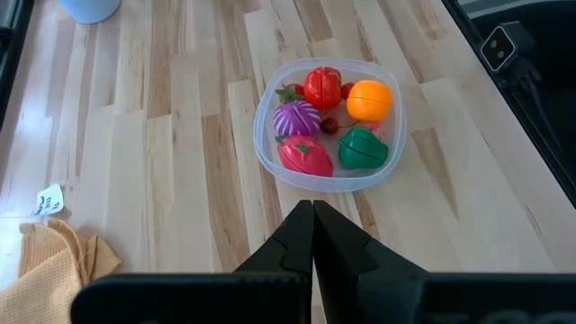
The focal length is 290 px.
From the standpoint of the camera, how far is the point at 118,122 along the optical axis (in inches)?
16.87

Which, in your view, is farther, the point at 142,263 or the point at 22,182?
the point at 22,182

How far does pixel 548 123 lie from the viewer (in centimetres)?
34.8

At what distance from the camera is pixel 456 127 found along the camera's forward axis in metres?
0.37

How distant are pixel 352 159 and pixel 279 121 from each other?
0.10 metres

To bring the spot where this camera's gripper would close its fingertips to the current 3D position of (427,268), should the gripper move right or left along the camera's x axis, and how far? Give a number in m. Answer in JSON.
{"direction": "right", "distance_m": 0.135}

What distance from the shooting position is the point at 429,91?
0.39 m

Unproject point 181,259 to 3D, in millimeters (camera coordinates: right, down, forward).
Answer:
(-127, 111, 339)

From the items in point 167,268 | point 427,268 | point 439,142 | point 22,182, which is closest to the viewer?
point 427,268

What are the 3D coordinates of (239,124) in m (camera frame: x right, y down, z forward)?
(-0.070, -0.055, 0.404)

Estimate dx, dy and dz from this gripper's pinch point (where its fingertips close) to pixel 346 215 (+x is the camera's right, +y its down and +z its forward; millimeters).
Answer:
(55, 40, 228)

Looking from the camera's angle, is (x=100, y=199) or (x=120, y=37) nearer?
(x=100, y=199)

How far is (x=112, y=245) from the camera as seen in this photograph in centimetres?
35.4

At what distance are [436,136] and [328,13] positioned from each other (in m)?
0.26

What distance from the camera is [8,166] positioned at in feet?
1.37

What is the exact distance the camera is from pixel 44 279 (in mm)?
334

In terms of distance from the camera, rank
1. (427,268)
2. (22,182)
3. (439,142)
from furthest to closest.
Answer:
(22,182)
(439,142)
(427,268)

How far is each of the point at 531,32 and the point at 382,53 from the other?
7.13 inches

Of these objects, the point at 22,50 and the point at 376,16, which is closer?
the point at 376,16

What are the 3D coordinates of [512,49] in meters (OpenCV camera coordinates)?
(0.268, -0.139, 0.347)

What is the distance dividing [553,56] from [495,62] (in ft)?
0.19

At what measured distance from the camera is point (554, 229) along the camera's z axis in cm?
30.8

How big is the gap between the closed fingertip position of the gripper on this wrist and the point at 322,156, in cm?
22.7

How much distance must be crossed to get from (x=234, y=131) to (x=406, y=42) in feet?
0.94

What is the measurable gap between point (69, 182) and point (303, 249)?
44.9cm

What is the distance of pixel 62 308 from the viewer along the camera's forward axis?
12.83 inches

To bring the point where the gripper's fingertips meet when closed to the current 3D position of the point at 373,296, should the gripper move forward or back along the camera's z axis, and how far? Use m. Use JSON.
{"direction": "back", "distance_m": 0.058}
